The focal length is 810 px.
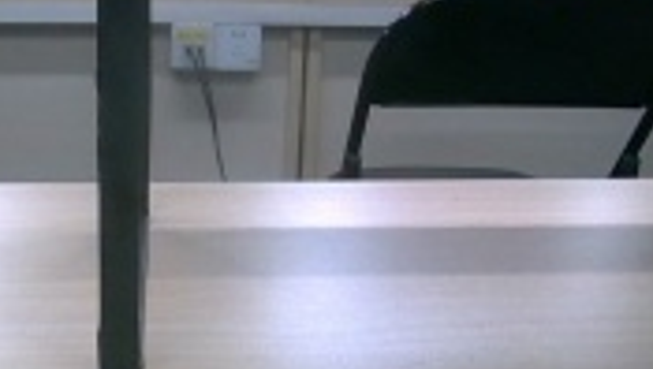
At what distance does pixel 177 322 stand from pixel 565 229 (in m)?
0.254

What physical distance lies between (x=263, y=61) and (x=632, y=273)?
3.822 feet

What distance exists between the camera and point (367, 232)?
1.529 ft

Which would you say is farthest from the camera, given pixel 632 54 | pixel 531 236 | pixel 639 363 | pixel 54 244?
pixel 632 54

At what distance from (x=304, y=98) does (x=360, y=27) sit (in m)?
0.164

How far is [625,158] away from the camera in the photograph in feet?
4.231

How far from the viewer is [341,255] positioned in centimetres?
43.2

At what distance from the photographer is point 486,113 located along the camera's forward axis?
1.590 metres

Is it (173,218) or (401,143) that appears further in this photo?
(401,143)

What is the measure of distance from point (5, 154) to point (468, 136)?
0.868 meters

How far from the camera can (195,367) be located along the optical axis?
11.84 inches

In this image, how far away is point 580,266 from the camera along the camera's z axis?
17.18 inches

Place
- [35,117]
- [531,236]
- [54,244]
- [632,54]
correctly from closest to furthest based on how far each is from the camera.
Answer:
[54,244], [531,236], [632,54], [35,117]

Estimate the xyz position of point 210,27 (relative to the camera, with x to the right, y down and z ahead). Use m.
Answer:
(-0.216, -0.287, 1.501)

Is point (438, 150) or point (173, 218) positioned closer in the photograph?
point (173, 218)

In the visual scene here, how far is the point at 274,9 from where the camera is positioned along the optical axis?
1.514 m

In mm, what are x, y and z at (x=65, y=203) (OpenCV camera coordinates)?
(-164, 11, 493)

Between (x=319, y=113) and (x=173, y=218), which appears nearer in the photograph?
(x=173, y=218)

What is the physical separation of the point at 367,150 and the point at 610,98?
1.584 feet

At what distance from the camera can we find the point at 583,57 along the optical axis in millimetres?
1139

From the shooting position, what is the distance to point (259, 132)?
5.087ft

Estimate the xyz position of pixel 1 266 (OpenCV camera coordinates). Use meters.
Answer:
(-0.162, 0.041, 0.386)

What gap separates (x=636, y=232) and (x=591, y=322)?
13.9 cm
